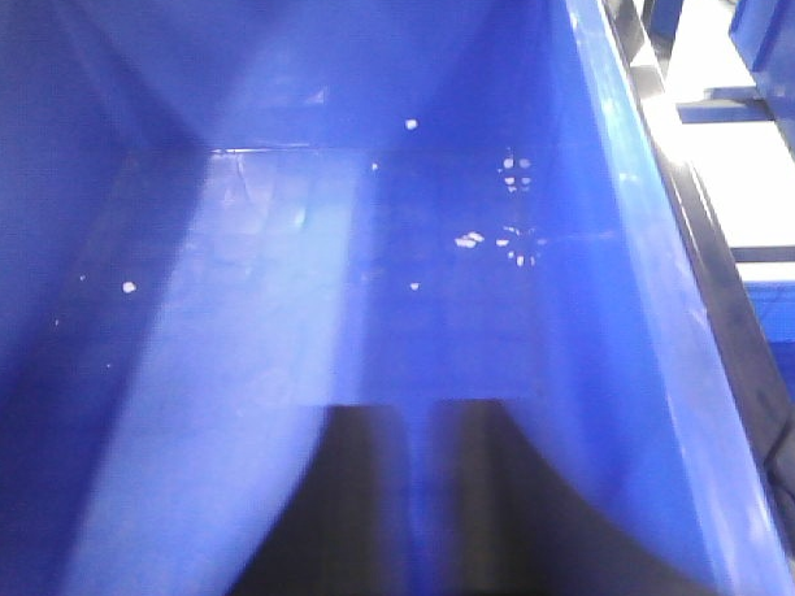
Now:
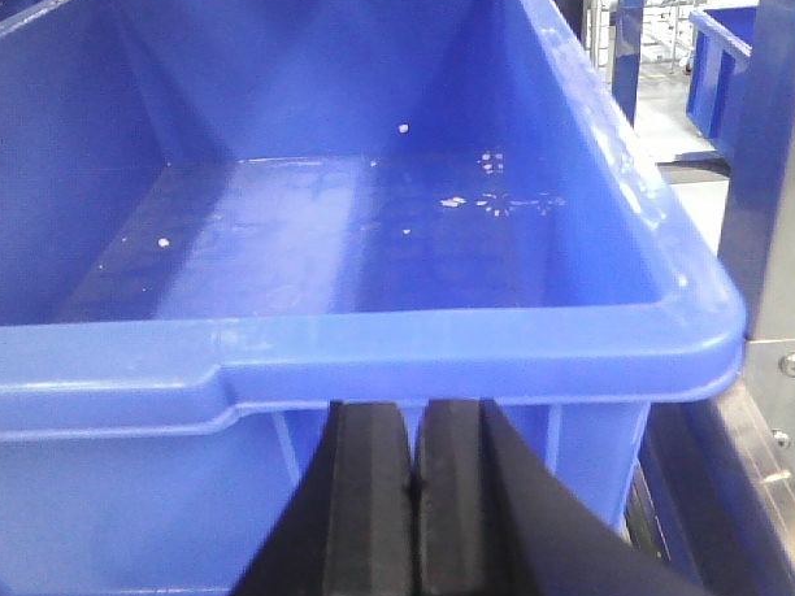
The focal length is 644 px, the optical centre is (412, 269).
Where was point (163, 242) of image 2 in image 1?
[127, 286]
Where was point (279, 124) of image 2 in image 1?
[262, 114]
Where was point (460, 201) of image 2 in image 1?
[477, 239]
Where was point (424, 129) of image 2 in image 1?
[436, 126]
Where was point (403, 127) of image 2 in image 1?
[411, 123]
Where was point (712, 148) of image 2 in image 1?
[753, 82]
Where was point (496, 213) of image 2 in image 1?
[520, 261]
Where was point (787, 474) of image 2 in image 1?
out of view
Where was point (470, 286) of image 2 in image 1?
[490, 385]
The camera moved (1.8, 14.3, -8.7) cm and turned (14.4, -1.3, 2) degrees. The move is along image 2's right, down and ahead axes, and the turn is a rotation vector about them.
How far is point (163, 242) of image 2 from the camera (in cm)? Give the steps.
Same point in image 1: (127, 286)
Lens distortion: small
Corrected for the turn = (127, 286) rotated by (-14.4, 1.3, -2) degrees = (137, 462)
Disparity in y = 462 - 242 = 220 px
Pixels from centre = 462 - 269 = 193 px
Depth = (focal length * move down - pixels from centre * move ahead) / disparity = (644 * 14.3 - 193 * (-8.7)) / 220 = (9209.2 - (-1679.1)) / 220 = 10888.3 / 220 = 49.5 cm
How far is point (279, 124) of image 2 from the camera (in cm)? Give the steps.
Same point in image 1: (262, 114)
Lens distortion: small
Corrected for the turn = (262, 114) rotated by (-14.4, 1.3, -2) degrees = (279, 284)
Disparity in y = 284 - 124 = 160 px
Pixels from centre = 284 - 269 = 15 px
Depth = (focal length * move down - pixels from centre * move ahead) / disparity = (644 * 14.3 - 15 * (-8.7)) / 160 = (9209.2 - (-130.5)) / 160 = 9339.7 / 160 = 58.4 cm
